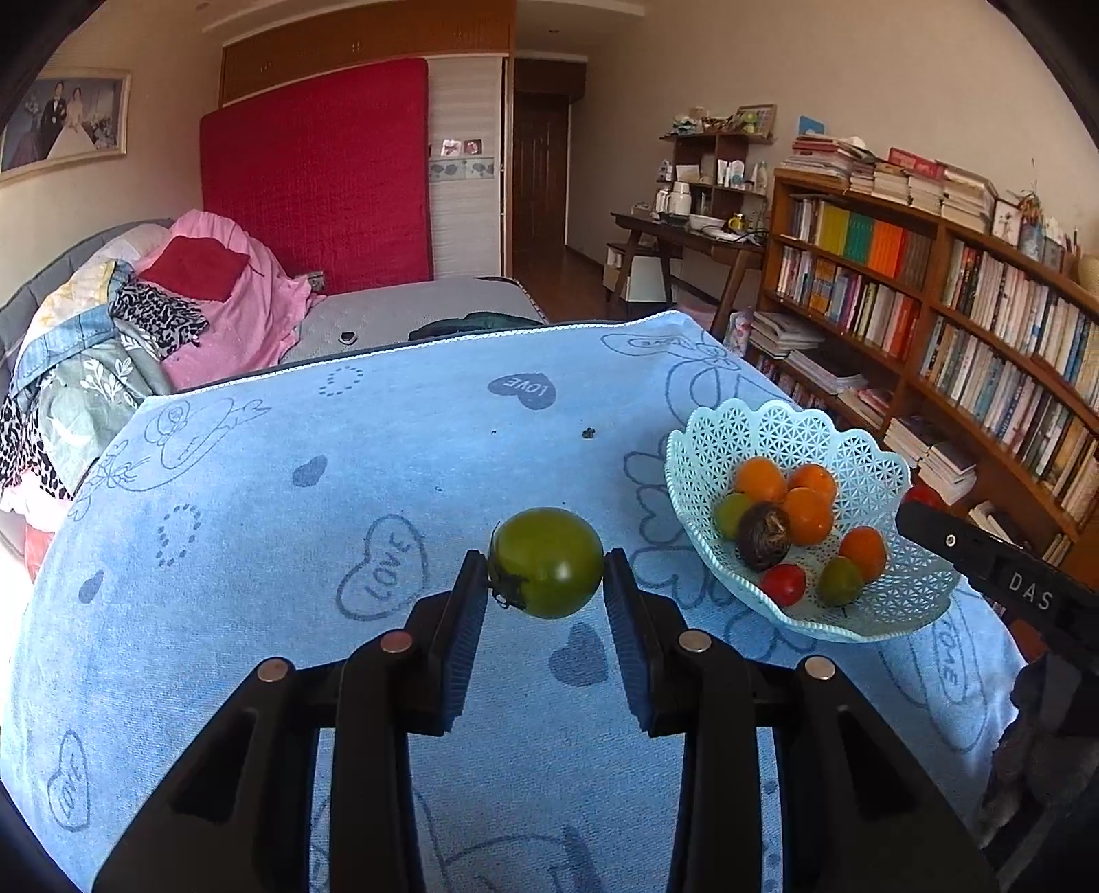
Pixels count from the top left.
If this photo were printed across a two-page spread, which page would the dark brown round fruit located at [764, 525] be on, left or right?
right
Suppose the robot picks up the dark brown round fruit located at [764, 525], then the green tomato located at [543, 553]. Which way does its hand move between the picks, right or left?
left
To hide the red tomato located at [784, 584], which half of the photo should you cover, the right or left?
right
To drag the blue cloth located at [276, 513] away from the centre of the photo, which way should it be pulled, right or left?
left
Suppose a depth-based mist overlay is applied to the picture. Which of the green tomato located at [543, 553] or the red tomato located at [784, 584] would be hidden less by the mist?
the green tomato
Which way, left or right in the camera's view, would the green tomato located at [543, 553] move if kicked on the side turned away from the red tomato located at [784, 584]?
right
